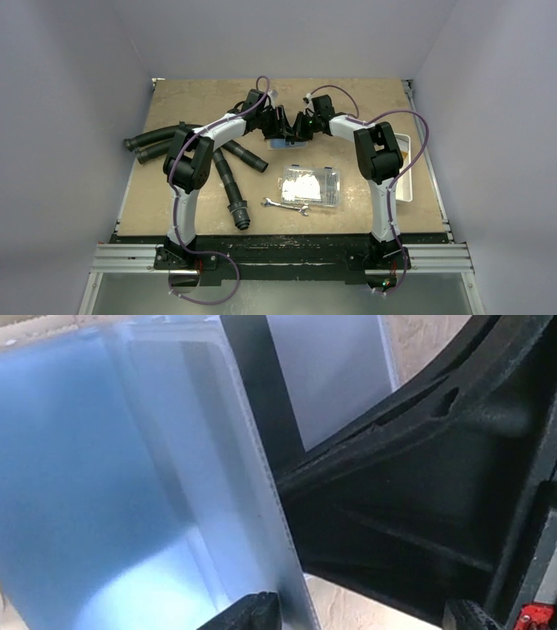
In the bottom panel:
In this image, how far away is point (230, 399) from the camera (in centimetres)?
11.9

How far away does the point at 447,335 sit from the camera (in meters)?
0.227

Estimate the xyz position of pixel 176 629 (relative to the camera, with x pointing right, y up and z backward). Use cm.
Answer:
(-3.2, -5.1, -18.8)

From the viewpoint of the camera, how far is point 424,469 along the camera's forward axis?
0.464 feet

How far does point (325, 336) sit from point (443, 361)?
0.051m

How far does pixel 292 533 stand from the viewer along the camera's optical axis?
6.48 inches

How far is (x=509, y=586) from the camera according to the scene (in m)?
0.131

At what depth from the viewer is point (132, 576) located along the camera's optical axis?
0.579 ft

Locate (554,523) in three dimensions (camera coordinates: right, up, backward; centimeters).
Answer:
(6.1, -1.1, -11.5)

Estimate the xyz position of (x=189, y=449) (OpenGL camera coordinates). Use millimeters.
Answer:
(-21, 6, -147)

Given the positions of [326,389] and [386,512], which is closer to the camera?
[386,512]

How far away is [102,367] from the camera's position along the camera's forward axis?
0.162m

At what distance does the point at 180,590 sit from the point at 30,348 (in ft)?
0.264

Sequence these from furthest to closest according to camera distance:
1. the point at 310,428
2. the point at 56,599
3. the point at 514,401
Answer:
the point at 310,428
the point at 56,599
the point at 514,401

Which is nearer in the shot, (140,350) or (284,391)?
(140,350)

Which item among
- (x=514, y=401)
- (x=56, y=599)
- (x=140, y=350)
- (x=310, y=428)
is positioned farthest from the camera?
(x=310, y=428)

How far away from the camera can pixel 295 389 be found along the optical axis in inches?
7.17

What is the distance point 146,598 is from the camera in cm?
18.0

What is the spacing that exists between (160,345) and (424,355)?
0.123 meters

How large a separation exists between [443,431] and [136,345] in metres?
0.078

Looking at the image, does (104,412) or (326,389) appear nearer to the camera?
(104,412)

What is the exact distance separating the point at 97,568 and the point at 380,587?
0.081 m

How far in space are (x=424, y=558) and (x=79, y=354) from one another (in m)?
0.107
